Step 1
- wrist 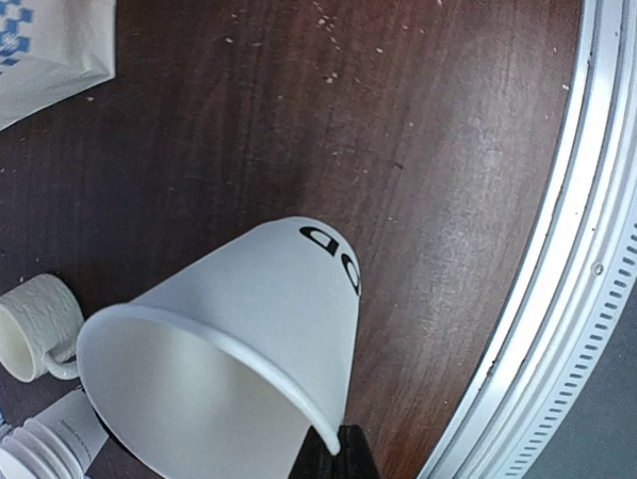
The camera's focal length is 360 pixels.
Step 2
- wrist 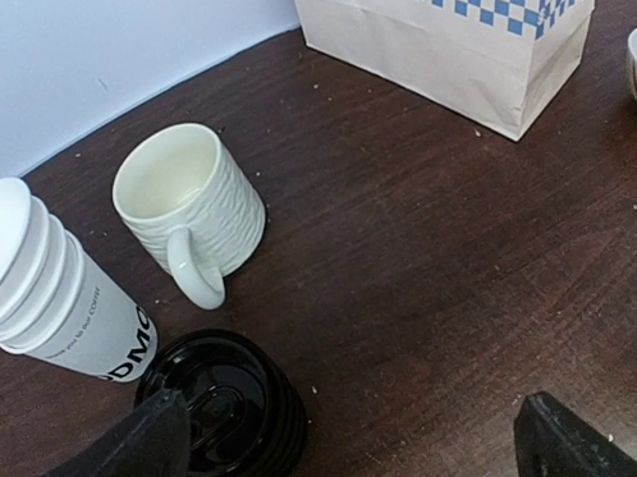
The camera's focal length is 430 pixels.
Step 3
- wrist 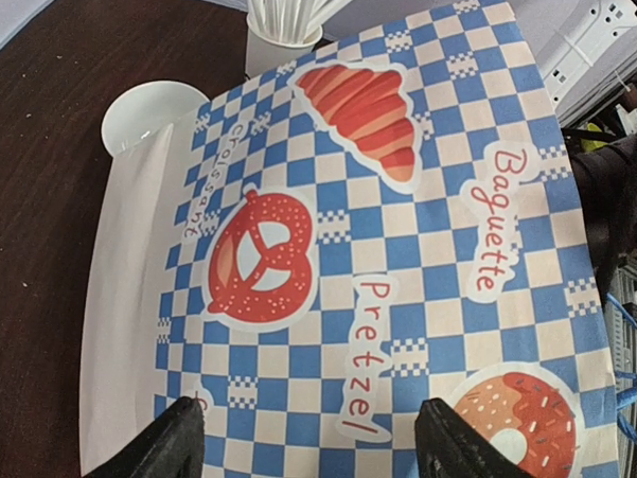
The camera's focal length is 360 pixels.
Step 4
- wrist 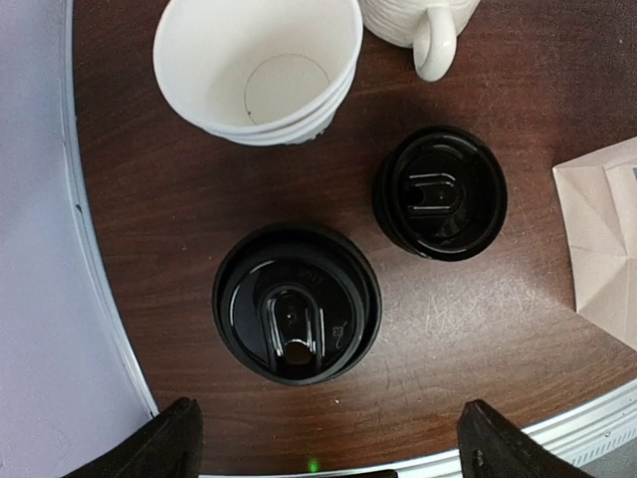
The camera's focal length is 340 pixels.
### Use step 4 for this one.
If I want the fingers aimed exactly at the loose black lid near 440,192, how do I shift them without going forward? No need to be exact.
Right by 74 millimeters and up by 32 millimeters

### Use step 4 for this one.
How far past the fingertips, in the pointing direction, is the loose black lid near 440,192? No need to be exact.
About 152 millimeters

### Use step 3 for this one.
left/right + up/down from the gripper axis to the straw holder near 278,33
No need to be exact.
Left by 35 millimeters and up by 141 millimeters

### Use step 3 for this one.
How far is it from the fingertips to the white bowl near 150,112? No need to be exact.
About 362 millimeters

